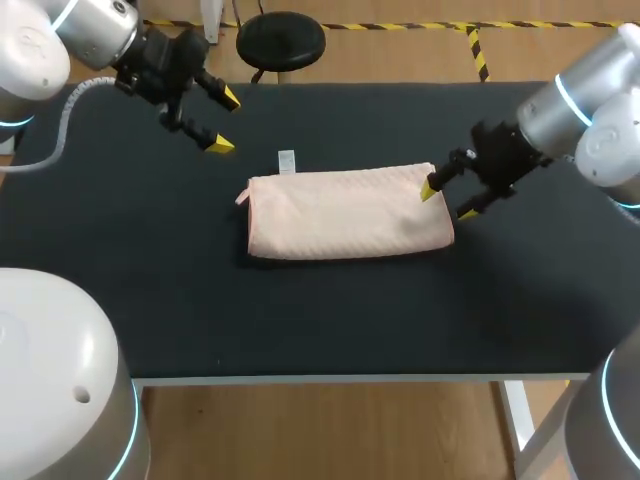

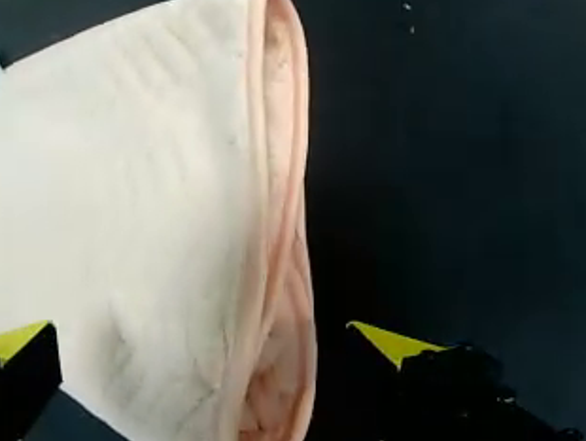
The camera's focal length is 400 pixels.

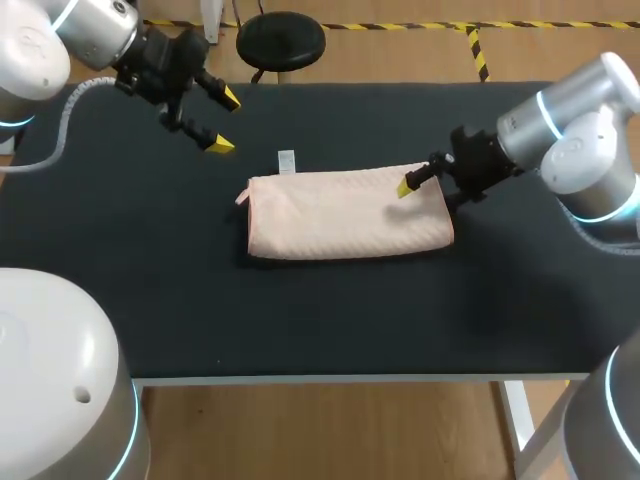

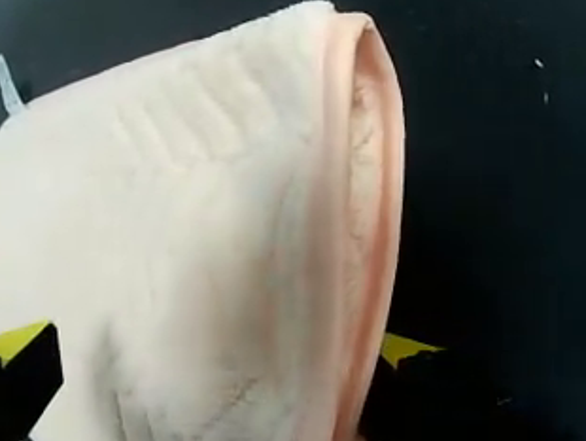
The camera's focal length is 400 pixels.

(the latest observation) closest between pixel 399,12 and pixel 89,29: pixel 399,12
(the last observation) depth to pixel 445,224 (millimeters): 100
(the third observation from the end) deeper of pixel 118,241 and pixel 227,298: pixel 118,241
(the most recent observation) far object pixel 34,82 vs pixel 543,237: pixel 34,82
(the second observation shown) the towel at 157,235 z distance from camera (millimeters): 133
